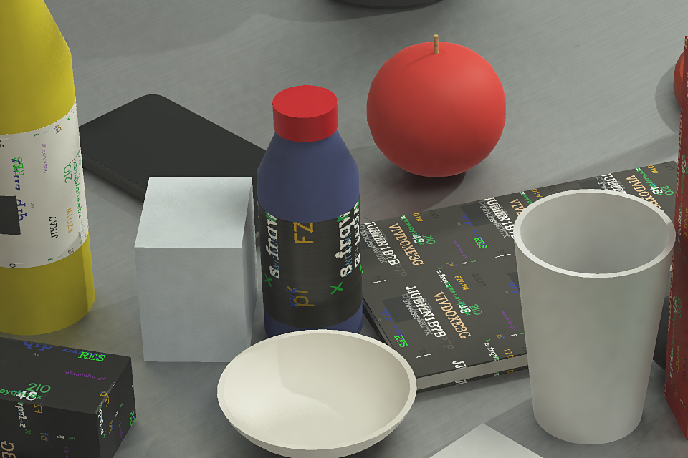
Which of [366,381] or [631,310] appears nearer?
[631,310]

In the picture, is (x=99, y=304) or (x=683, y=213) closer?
(x=683, y=213)

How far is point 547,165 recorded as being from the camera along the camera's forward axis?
1.311 meters

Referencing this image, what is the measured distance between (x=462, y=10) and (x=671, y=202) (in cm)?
25.5

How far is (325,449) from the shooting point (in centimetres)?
107.5

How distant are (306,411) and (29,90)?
0.644 feet

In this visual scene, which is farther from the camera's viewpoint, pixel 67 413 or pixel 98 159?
pixel 98 159

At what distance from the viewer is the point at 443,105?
4.131 feet

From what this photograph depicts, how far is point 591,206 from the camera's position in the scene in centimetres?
110.5

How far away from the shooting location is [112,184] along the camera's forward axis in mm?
1306

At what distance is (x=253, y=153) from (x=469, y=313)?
0.191 m

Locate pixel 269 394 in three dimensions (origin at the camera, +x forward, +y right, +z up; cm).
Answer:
(113.6, -3.5, -7.8)

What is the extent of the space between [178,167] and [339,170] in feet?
0.643

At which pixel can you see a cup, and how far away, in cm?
[590, 313], 105.8 cm

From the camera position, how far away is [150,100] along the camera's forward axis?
1364 millimetres

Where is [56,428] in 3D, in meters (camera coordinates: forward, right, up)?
(1.089, -0.129, -0.089)

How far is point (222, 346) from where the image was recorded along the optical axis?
45.79 inches

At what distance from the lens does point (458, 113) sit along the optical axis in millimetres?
1261

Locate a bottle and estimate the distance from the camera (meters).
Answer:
(309,218), 1.129 meters
